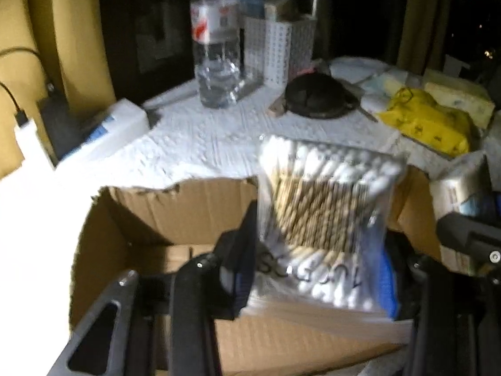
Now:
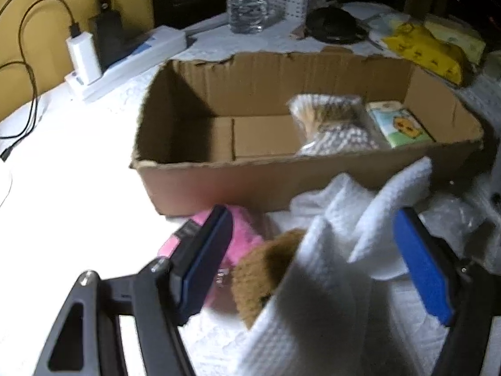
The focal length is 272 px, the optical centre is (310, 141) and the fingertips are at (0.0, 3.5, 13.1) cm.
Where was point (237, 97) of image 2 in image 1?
[193, 225]
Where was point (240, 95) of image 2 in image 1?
[196, 223]
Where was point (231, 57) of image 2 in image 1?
[176, 185]
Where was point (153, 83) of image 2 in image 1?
[86, 224]
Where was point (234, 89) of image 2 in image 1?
[187, 217]
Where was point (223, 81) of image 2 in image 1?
[171, 210]
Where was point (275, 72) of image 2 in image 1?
[235, 199]
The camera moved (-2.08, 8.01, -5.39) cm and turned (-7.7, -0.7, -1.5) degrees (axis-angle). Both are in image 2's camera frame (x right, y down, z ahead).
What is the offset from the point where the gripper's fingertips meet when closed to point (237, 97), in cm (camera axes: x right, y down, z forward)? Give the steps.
In image 1: (193, 225)
Lens distortion: too large to triangulate
Estimated depth ≈ 25.4 cm
Right of the camera ≈ -7.0 cm
Down from the camera ≈ -4.2 cm
From the fingertips = (right, down, depth) - fingertips = (-7.0, -4.2, 25.4) - (0.0, 3.5, 13.1) = (-7.0, -7.7, 12.3) cm
Is that point where the fingertips would close? no
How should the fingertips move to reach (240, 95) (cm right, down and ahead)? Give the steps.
In image 1: (196, 223)
Lens distortion: too large to triangulate
Estimated depth ≈ 25.3 cm
Right of the camera ≈ -6.7 cm
Down from the camera ≈ -4.4 cm
From the fingertips = (right, down, depth) - fingertips = (-6.7, -4.4, 25.3) - (0.0, 3.5, 13.1) = (-6.7, -7.9, 12.2) cm
Is that point where the fingertips would close? no
